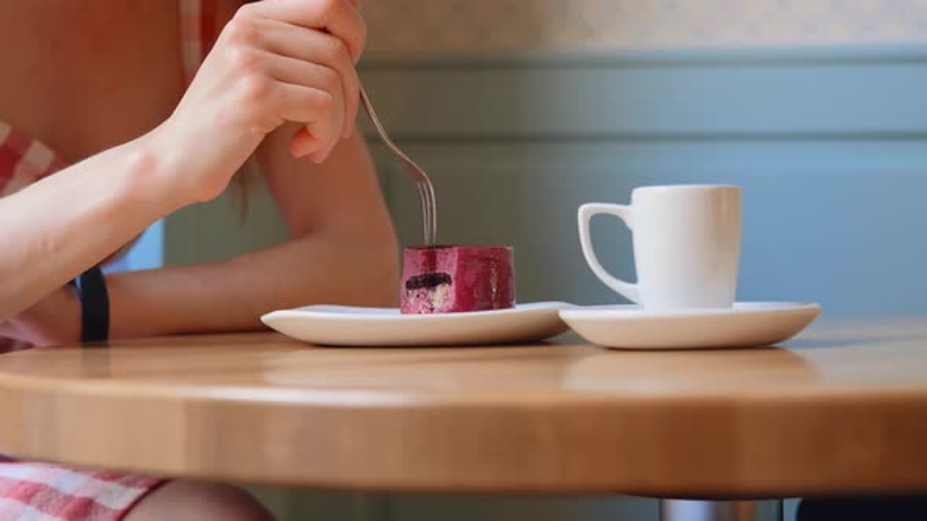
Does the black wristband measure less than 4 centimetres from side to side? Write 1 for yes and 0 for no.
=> 1
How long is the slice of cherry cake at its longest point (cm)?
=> 6.4
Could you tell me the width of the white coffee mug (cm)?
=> 6.6
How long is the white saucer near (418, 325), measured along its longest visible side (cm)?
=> 16.2
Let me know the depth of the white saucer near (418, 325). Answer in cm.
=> 99.9
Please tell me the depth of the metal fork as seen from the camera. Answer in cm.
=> 118.1
